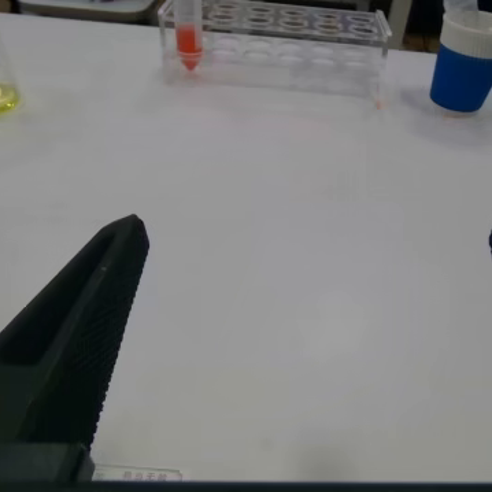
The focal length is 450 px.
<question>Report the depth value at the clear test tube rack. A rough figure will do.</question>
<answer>51 cm.</answer>
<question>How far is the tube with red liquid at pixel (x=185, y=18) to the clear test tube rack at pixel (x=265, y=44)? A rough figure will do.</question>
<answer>10 cm.</answer>
